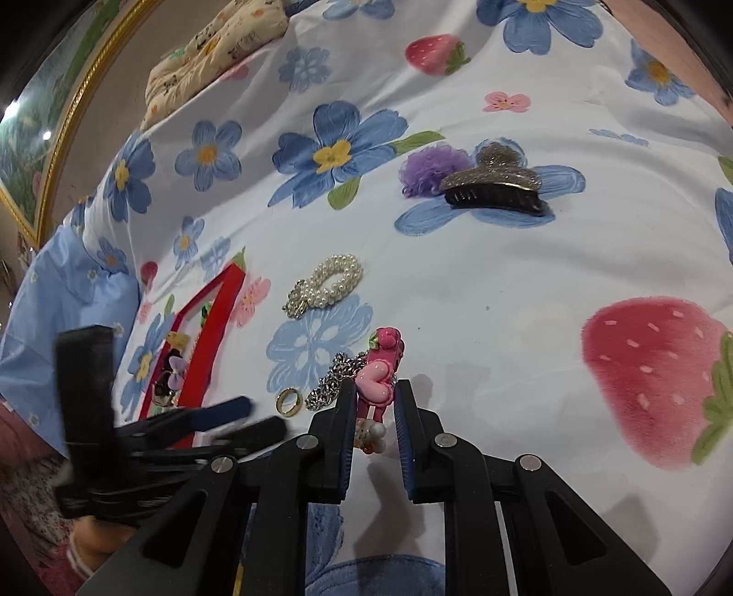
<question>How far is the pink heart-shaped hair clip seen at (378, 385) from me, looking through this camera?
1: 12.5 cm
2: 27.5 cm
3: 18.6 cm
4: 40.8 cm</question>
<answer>1: 12.5 cm</answer>
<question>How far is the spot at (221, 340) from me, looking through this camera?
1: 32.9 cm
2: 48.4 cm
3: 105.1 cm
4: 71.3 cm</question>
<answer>1: 32.9 cm</answer>
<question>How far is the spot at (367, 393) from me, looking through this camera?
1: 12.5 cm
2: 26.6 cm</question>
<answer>1: 12.5 cm</answer>
